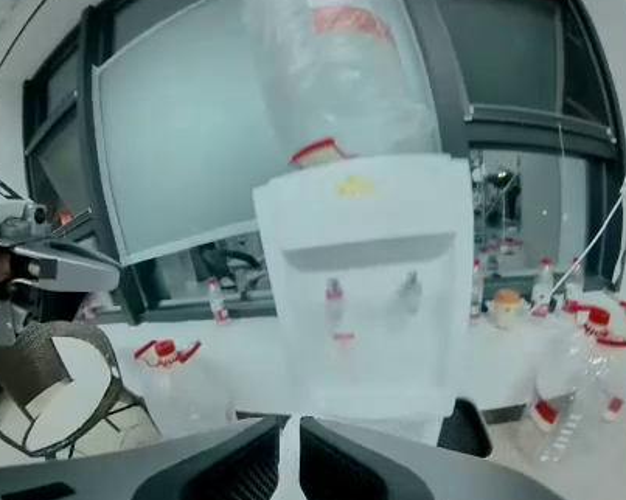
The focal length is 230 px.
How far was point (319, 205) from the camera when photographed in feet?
1.076

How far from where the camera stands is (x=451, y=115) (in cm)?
75.9

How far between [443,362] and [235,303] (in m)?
0.980

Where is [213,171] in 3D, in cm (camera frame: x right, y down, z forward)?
(-43.1, -35.9, 99.7)

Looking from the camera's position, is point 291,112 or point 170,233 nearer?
point 291,112

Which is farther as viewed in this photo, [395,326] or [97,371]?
[97,371]

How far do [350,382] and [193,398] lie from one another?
1.665ft

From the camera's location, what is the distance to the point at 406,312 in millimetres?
349

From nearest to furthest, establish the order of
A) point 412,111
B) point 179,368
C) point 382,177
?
point 382,177 < point 179,368 < point 412,111

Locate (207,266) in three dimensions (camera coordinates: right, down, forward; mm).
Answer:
(-551, 72, 1164)

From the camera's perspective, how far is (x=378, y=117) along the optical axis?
873mm

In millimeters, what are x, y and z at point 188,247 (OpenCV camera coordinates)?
(-611, -29, 1087)

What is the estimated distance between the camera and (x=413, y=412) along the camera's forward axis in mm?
326

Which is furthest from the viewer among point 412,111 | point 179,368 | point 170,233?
point 170,233

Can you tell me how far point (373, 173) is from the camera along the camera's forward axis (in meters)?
0.314

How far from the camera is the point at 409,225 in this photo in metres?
0.317

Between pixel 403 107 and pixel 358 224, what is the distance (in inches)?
31.35

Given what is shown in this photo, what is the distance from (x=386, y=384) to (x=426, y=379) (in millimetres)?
74

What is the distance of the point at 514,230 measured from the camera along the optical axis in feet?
3.012

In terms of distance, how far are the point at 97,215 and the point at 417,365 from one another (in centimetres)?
158.5

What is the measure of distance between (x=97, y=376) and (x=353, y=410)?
3.196 feet

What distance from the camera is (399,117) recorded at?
86.2 centimetres

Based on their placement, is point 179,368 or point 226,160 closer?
point 179,368
